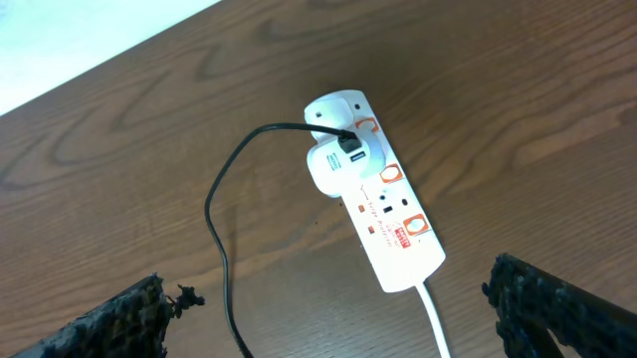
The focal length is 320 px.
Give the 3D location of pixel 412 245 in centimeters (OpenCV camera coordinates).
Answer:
(9.0, 6.3, 29.8)

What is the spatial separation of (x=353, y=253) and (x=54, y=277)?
1.237 ft

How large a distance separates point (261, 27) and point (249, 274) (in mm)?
308

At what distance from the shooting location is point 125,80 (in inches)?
17.57

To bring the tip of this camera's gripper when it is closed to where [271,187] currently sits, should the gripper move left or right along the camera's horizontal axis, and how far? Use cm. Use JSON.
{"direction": "left", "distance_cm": 5.0}

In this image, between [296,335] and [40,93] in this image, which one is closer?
[296,335]

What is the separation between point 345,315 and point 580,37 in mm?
375

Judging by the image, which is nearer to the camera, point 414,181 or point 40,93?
point 414,181

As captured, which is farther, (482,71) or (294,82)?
(294,82)

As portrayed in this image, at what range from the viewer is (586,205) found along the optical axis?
0.299m

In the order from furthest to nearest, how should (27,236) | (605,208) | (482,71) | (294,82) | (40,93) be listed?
(40,93) > (27,236) > (294,82) > (482,71) > (605,208)

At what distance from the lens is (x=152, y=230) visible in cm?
38.7

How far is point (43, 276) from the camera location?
15.95 inches

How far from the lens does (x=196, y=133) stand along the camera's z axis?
1.322 ft

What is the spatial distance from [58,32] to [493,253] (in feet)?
1.833

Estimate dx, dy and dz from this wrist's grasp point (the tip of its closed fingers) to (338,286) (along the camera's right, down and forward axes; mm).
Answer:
(24, 77, 234)

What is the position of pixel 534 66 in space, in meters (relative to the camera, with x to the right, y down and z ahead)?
(0.231, -0.117, 0.336)

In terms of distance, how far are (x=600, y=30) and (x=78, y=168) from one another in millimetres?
636

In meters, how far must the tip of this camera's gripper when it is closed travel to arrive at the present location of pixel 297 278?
0.256

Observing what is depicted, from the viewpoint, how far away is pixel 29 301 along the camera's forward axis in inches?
15.80

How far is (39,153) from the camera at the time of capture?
45.0 cm

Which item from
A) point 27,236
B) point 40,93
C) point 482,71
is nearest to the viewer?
point 482,71

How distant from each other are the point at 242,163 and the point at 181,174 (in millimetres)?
80

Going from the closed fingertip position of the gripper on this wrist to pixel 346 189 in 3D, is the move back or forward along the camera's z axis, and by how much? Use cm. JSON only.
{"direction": "forward", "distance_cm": 20.5}

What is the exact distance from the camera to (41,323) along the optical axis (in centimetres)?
39.1

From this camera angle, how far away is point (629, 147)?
0.990 ft

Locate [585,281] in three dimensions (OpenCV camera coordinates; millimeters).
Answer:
(242, 94, 286)
